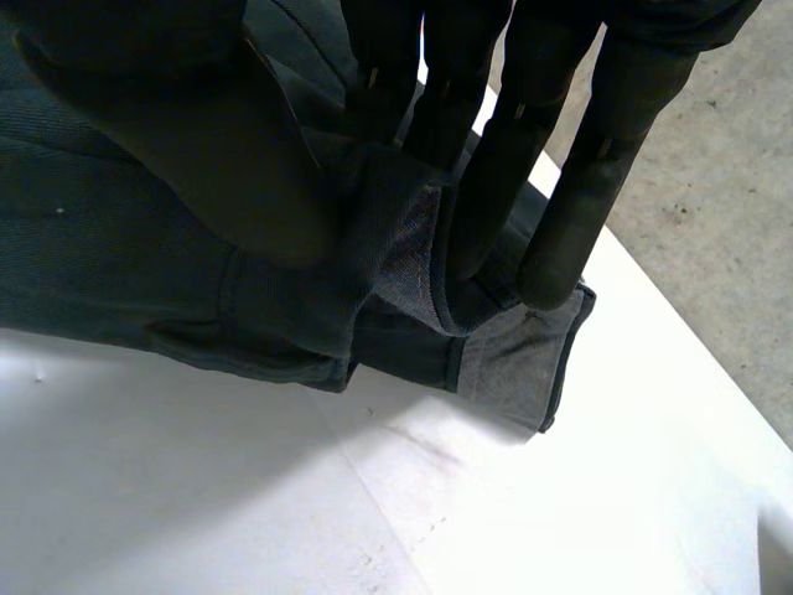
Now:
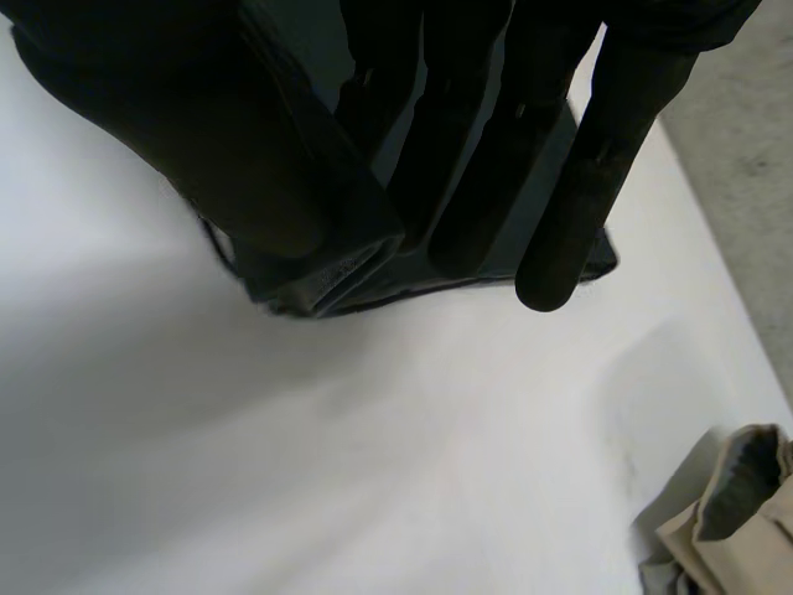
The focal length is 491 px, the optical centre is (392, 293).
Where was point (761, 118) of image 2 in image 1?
[669, 168]
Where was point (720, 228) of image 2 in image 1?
[663, 279]
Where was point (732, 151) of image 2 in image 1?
[652, 203]
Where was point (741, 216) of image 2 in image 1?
[679, 263]
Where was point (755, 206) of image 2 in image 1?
[690, 251]
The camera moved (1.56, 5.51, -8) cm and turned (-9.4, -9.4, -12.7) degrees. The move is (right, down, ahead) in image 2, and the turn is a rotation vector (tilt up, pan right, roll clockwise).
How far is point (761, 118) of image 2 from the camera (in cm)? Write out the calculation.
Match in image 1: (669, 168)
Lens distortion: small
Corrected for the turn = (669, 168) rotated by (9.4, 9.4, 12.7) degrees = (841, 144)
Parallax in x = 841 - 761 = 80 px
Pixels from centre = 841 - 392 = 449 px
Depth = (focal length * move right - pixels from centre * move ahead) / parallax = (491 * 1.56 - 449 * (-8)) / 80 = (765.96 - (-3592)) / 80 = 4357.96 / 80 = 54.5 cm
